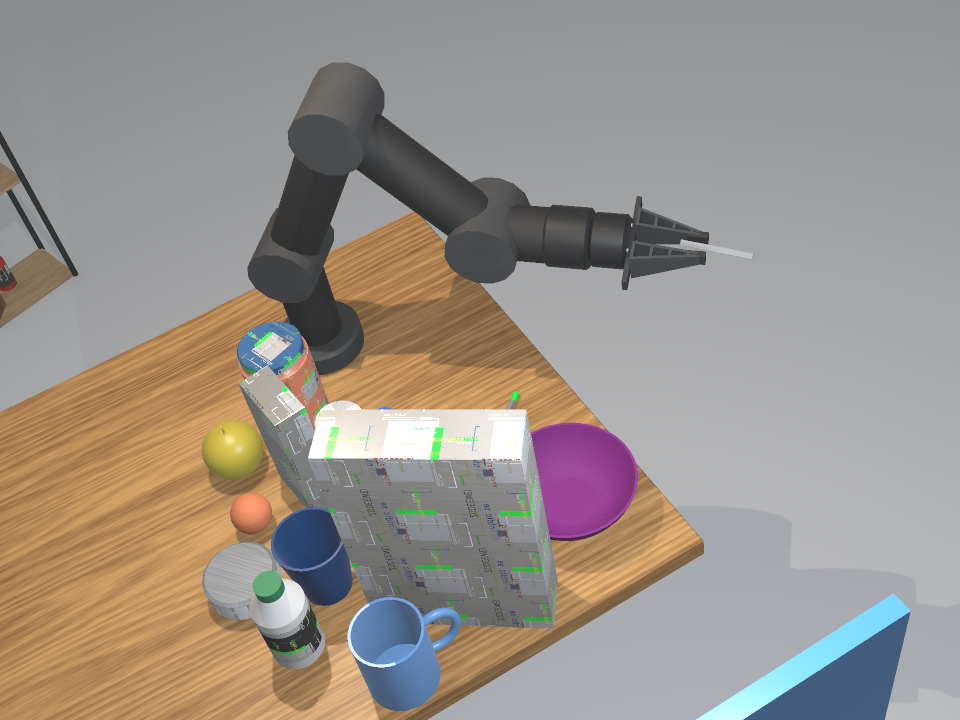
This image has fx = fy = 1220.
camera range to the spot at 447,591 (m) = 1.25
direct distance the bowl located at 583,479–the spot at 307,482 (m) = 0.32
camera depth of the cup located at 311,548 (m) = 1.36
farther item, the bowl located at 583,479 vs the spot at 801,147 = spot at 801,147
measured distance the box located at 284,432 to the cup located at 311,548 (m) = 0.14
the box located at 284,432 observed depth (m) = 1.31
